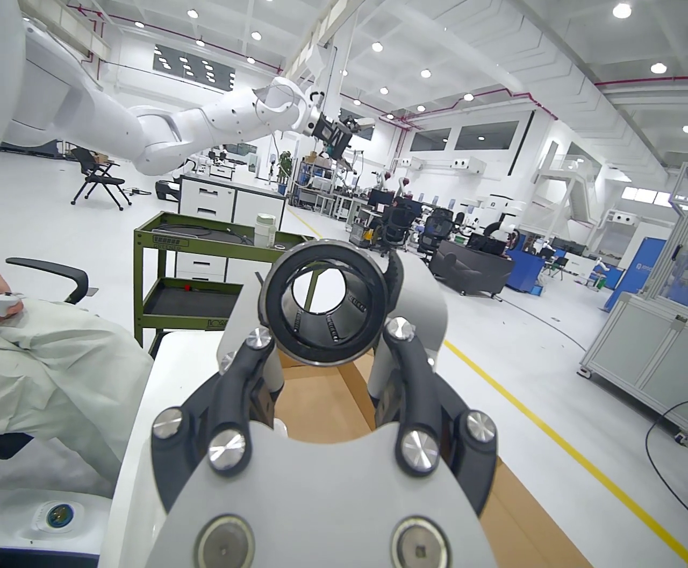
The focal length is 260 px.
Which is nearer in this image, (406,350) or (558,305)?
(406,350)

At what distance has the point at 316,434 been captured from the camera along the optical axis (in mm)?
507

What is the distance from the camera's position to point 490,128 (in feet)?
20.851

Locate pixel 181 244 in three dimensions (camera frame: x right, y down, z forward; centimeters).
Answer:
(-52.2, -10.2, 87.3)

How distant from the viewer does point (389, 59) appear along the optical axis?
198.64 inches

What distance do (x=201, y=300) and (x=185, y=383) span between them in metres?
0.712

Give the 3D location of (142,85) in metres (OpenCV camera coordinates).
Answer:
(-4.707, -4.625, 5.959)

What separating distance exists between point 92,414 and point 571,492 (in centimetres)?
199.2

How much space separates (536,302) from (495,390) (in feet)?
12.938

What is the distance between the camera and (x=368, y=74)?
5.863m

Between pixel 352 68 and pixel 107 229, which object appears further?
pixel 352 68

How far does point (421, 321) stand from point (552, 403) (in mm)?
2555

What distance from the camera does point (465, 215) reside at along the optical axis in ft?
14.460

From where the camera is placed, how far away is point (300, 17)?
174.82 inches

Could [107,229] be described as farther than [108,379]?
Yes

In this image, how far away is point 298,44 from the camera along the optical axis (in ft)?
17.570

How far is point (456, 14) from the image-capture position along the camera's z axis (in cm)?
302.5
